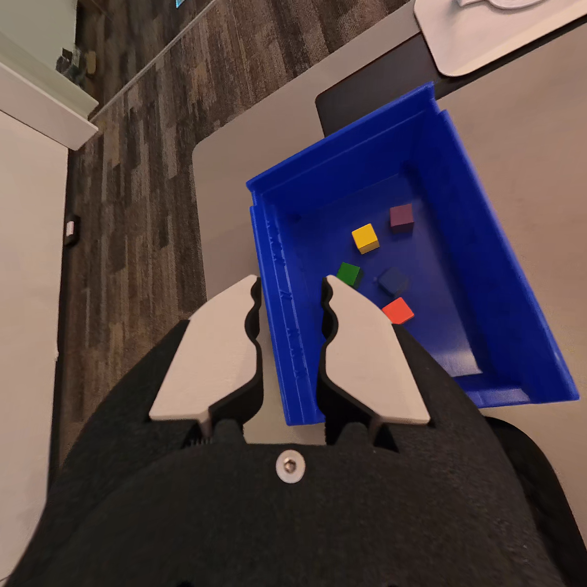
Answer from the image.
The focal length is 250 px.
Say whether pixel (91, 565) is located less than 1.6 centimeters from the camera that shot this.
A) Yes B) No
B)
Is pixel (65, 328) nearer to the camera than pixel (491, 402), or the other way round?
A) pixel (65, 328) B) pixel (491, 402)
B)
Which is closer to the camera if you compare pixel (118, 455) and pixel (223, 10)?
A) pixel (223, 10) B) pixel (118, 455)
B)
Give me the depth of pixel (517, 86).
A) 28.7 centimeters B) 88.0 centimeters C) 50.3 centimeters D) 154.0 centimeters
A)
What depth does the camera see pixel (477, 230) at?
A) 4.9 centimeters B) 8.0 centimeters C) 13.1 centimeters D) 21.4 centimeters
D)
